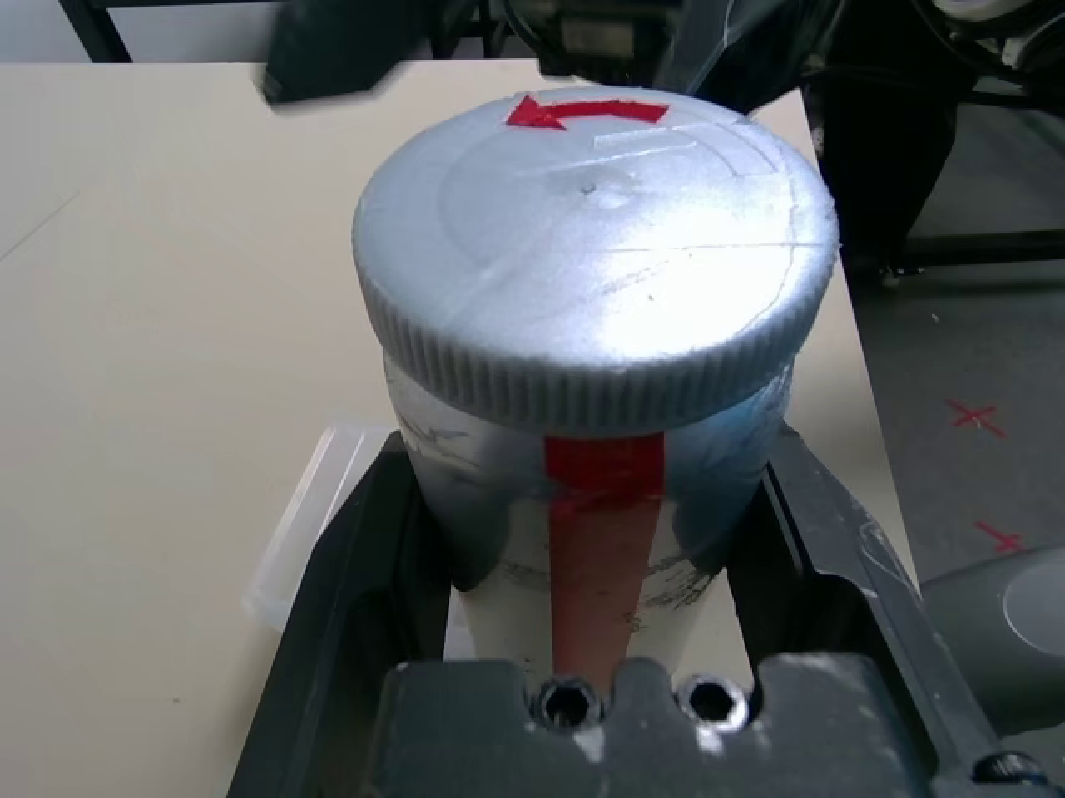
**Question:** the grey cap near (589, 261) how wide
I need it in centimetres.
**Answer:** about 4.9 centimetres

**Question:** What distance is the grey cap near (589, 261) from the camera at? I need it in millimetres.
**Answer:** about 68 millimetres

